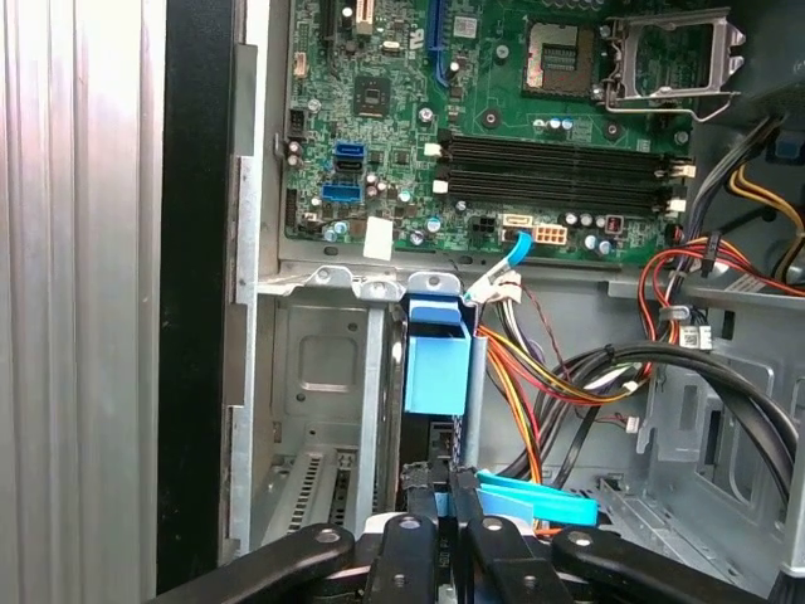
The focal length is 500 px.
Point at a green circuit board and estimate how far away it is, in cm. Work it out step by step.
Position in the image: (361, 84)
Edge pixels: (287, 127), (691, 127)
Size in the image = 691 − 287 = 404 px
True size ≈ 24.9 cm
Depth = focal length × true size / size in the image = 500 × 24.9 / 404 = 30.8 cm
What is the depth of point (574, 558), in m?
0.098
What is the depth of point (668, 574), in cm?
9.1
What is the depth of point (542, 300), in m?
0.330
